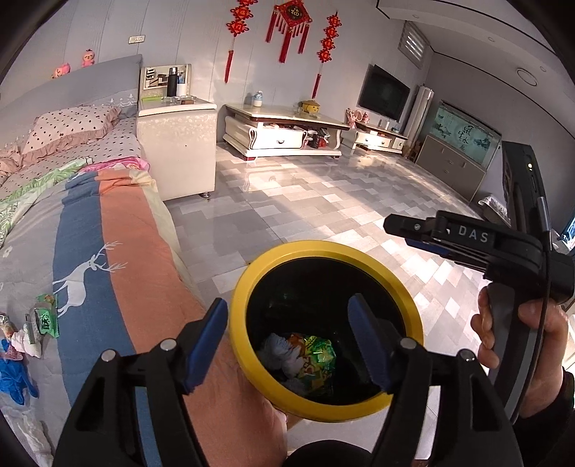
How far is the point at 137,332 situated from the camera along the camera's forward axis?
0.211 metres

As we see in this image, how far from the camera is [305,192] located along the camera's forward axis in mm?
1687

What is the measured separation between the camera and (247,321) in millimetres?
261

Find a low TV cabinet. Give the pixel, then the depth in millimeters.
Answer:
(284, 133), 1923 millimeters

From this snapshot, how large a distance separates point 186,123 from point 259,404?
1232 mm

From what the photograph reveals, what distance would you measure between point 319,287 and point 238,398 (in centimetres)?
23.7

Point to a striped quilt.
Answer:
(119, 234)

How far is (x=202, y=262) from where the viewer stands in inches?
38.16

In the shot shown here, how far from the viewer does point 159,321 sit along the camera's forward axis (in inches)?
9.27

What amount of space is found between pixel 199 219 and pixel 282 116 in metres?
1.312

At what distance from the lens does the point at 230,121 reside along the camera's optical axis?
1.998 meters

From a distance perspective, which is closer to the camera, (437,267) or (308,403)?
(308,403)

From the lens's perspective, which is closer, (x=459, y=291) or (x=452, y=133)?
(x=459, y=291)

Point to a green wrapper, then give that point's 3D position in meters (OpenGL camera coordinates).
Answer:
[316, 363], at (0.057, -0.231, -0.386)

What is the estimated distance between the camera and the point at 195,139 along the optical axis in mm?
1048

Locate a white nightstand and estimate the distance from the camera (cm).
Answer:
(180, 144), 100.8 cm

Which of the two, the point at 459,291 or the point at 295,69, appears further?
the point at 295,69

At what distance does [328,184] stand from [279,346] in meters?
1.719

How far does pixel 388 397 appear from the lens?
0.187 meters

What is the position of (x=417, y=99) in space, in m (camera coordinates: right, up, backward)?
(2.860, 3.205, -3.441)

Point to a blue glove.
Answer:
(13,377)

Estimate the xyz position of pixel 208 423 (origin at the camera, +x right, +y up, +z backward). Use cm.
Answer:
(-8.1, -18.3, -16.1)
